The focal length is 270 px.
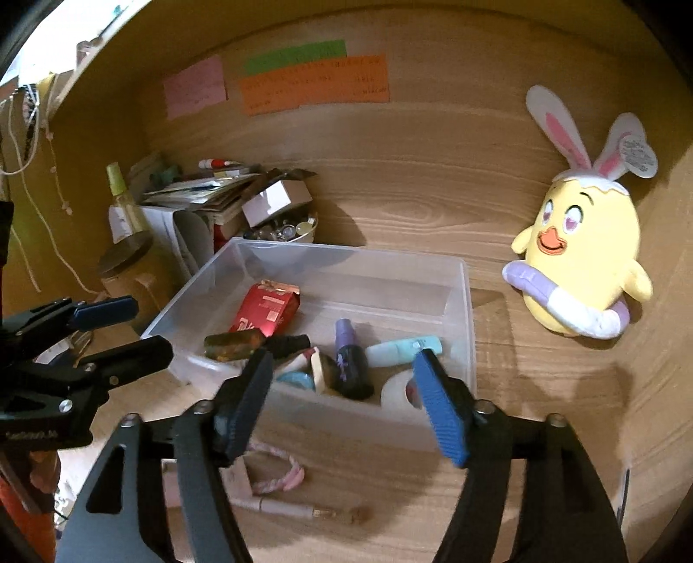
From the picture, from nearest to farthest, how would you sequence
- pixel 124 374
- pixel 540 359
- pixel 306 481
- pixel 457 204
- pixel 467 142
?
1. pixel 124 374
2. pixel 306 481
3. pixel 540 359
4. pixel 467 142
5. pixel 457 204

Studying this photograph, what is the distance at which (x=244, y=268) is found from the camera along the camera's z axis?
0.32 m

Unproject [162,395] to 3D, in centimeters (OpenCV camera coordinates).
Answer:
(-19.2, 11.5, 22.3)

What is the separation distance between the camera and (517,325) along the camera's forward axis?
25.5 centimetres

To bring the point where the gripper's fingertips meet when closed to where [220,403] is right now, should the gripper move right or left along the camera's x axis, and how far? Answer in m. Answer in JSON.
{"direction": "left", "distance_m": 0.041}

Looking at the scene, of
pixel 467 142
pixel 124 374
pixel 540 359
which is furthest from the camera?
pixel 467 142

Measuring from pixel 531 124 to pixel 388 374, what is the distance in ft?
1.09

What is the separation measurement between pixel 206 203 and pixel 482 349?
0.36 metres

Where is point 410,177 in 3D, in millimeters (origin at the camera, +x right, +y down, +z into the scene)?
(90, -144, 319)

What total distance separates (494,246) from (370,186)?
0.20 metres

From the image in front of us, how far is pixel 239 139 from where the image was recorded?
34.7 centimetres

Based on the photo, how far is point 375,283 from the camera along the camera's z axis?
28.0cm

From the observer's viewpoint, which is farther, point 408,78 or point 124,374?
point 408,78

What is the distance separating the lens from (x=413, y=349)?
23.3 cm

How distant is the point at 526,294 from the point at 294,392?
24.9 cm

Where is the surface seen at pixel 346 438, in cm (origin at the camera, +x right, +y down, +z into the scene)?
(0.4, 12.1, 19.0)

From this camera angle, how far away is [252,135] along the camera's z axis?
1.112ft

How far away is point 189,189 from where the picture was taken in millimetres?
304

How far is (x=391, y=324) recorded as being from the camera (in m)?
0.28

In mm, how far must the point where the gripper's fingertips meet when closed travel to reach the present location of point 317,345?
141

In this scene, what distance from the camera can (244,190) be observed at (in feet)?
0.99

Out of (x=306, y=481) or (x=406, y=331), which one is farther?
(x=406, y=331)

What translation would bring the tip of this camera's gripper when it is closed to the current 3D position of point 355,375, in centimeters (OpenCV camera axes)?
(1.0, 3.3, 7.5)

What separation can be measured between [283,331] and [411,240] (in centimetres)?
22.2

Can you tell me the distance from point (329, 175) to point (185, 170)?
28.8 centimetres

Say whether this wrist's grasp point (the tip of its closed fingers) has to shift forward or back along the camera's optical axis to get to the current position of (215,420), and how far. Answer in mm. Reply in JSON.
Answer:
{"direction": "back", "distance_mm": 60}

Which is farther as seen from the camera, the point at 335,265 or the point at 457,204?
the point at 457,204
